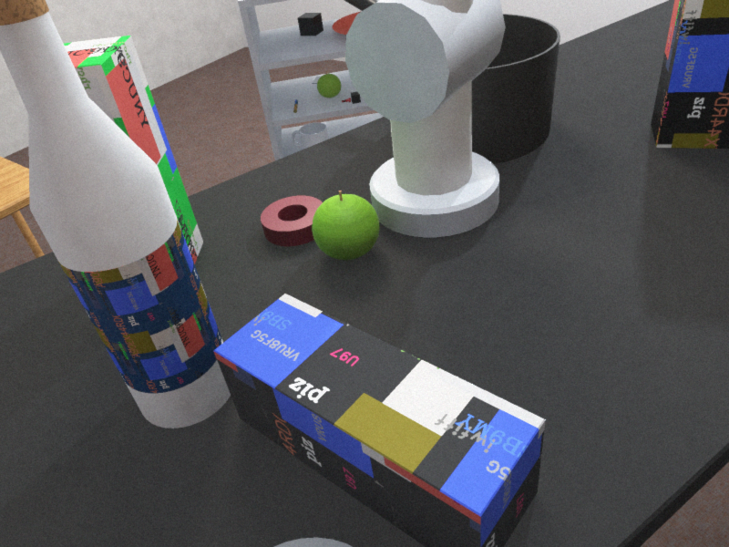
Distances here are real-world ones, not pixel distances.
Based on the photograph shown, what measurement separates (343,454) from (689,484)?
8.41 inches

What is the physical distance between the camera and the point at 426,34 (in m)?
0.471

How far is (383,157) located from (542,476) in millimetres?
463

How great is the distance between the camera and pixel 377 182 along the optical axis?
624 millimetres

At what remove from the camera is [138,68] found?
0.512 meters

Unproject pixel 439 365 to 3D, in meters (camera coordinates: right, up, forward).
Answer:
(0.058, -0.071, 0.462)

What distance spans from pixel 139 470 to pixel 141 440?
1.04 inches

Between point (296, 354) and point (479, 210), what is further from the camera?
point (479, 210)

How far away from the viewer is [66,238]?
338 mm

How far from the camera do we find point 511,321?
49.0 cm

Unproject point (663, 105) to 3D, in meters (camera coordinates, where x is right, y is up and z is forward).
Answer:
(0.330, 0.185, 0.655)

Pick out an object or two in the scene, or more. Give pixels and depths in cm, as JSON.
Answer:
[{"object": "bottle", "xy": [113, 230], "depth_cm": 33.9}, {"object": "box", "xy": [385, 426], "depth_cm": 33.3}]

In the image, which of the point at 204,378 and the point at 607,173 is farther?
the point at 607,173

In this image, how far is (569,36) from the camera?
2.631m

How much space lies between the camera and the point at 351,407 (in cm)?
34.6

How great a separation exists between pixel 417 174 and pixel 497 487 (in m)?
0.350

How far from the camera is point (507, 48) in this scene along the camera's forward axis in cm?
78.2

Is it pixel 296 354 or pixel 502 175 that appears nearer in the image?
pixel 296 354
